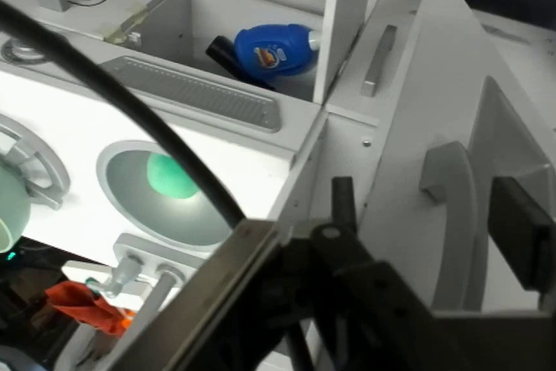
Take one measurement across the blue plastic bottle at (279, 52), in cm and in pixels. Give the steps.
Physical size ≈ 6.3 cm
Edges: (273, 24), (284, 75)
Size in the image = sqrt((284 - 273)^2 + (75 - 24)^2) = 52 px
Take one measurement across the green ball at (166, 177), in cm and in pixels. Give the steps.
Physical size ≈ 5.5 cm
Edges: (148, 159), (187, 198)
Size in the image = sqrt((187 - 148)^2 + (198 - 159)^2) = 55 px
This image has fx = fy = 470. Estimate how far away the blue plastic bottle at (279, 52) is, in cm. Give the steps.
Distance from the camera = focal length * physical size / size in the image = 470 * 6.3 / 52 = 56.9 cm
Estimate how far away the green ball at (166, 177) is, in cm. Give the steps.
Distance from the camera = focal length * physical size / size in the image = 470 * 5.5 / 55 = 47.0 cm
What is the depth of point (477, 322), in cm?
9.4
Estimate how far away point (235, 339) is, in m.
0.098
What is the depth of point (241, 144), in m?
0.402
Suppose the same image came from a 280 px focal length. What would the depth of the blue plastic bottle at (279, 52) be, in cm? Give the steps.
Distance from the camera = focal length * physical size / size in the image = 280 * 6.3 / 52 = 33.9 cm
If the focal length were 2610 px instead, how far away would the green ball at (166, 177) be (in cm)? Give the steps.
Distance from the camera = focal length * physical size / size in the image = 2610 * 5.5 / 55 = 261.0 cm
